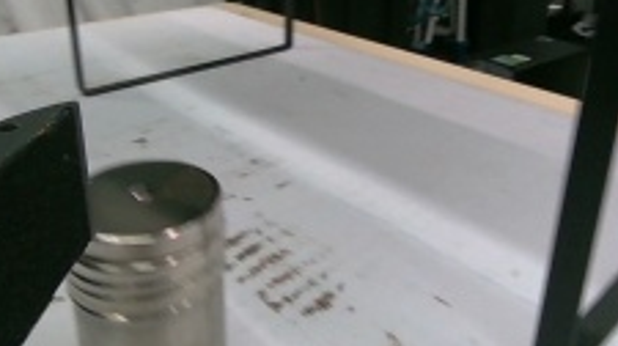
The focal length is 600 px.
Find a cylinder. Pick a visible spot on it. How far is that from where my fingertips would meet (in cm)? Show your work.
Where the fingertips would meet: pixel (370, 121), depth: about 11.2 cm
Cylinder: pixel (152, 289), depth: about 14.0 cm
Ahead = object depth - fingertip depth = 14.0 - 11.2 = 2.8 cm
Right of the fingertips: about -4.9 cm
Down from the fingertips: about 4.1 cm
Straight-line distance = sqrt(ahead^2 + right^2 + down^2) = sqrt(2.8^2 + (-4.9)^2 + 4.1^2) = 7.0 cm
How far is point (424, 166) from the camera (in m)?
0.345
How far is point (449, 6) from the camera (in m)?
2.502
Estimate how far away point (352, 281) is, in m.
0.245
